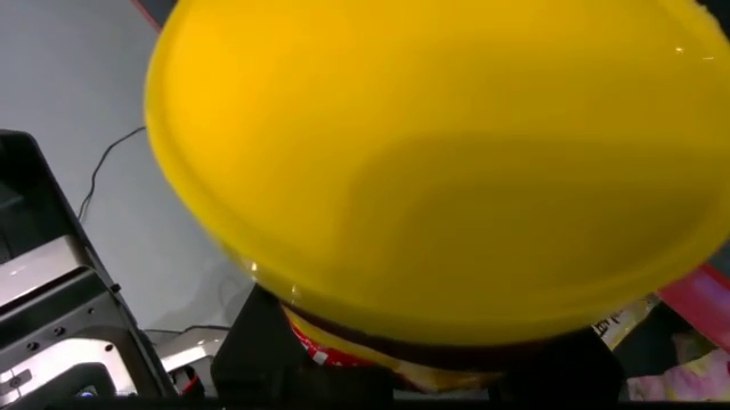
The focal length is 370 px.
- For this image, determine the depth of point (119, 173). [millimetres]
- 1297 millimetres
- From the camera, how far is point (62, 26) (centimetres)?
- 140.6 centimetres
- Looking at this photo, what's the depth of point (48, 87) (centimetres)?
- 130.4 centimetres
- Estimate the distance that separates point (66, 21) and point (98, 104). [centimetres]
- 37.9 centimetres
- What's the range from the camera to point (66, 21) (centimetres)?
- 142.1 centimetres
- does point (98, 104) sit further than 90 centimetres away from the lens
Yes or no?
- yes
